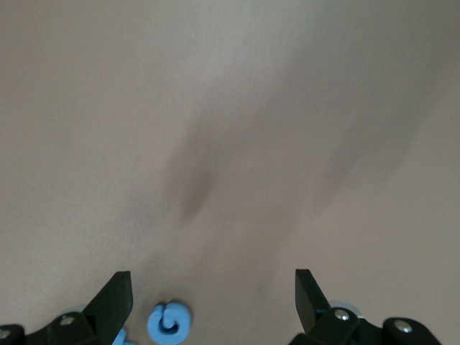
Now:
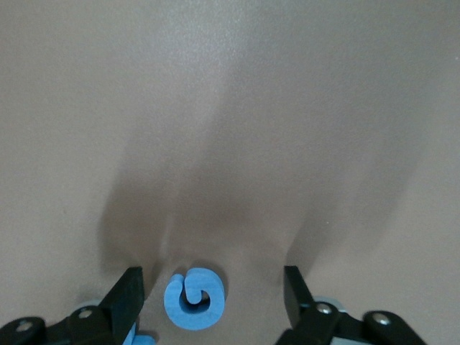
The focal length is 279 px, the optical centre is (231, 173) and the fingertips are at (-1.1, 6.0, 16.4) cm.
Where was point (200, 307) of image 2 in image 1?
[172, 331]
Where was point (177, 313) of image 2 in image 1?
[155, 333]
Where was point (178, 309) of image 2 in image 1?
[156, 330]
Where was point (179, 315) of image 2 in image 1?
[156, 334]
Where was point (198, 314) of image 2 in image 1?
[169, 335]
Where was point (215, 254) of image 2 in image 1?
[188, 295]
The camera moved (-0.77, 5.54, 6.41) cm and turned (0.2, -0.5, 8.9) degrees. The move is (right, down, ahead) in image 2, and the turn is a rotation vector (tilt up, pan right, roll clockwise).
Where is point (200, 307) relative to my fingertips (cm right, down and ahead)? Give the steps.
Match in image 1: (172, 331)
Lens distortion: small
Corrected for the turn = (172, 331) rotated by (-0.2, 0.5, -8.9) degrees = (200, 339)
Parallax in y = 339 - 307 = 32 px
Pixels from centre = 339 - 173 = 166 px
Depth = (focal length * move down - pixels from centre * move ahead) / parallax = (279 * 5.54 - 166 * 6.41) / 32 = (1545.66 - 1064.06) / 32 = 481.6 / 32 = 15.1 cm
Right of the camera = (x - centre x) * depth / focal length = (200 - 231) * 15.1 / 279 = -1.7 cm
Down from the camera = (y - centre y) * depth / focal length = (307 - 173) * 15.1 / 279 = 7.3 cm
From the fingertips = (right, down, depth) - fingertips = (-1.7, 7.3, 15.1) - (-1.1, 6.0, 16.4) = (-0.6, 1.3, -1.3) cm
Is that point where the fingertips would close? maybe
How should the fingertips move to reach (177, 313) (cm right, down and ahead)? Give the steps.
Match in image 1: (155, 333)
Lens distortion: small
Corrected for the turn = (155, 333) rotated by (-0.2, 0.5, -8.9) degrees = (183, 344)
Parallax in y = 344 - 313 = 31 px
Pixels from centre = 344 - 173 = 171 px
Depth = (focal length * move down - pixels from centre * move ahead) / parallax = (279 * 5.54 - 171 * 6.41) / 31 = (1545.66 - 1096.11) / 31 = 449.55 / 31 = 14.5 cm
Right of the camera ≈ -2.9 cm
Down from the camera ≈ 7.4 cm
From the fingertips = (right, down, depth) - fingertips = (-2.9, 7.4, 14.5) - (-1.1, 6.0, 16.4) = (-1.8, 1.4, -1.9) cm
Is that point where the fingertips would close? maybe
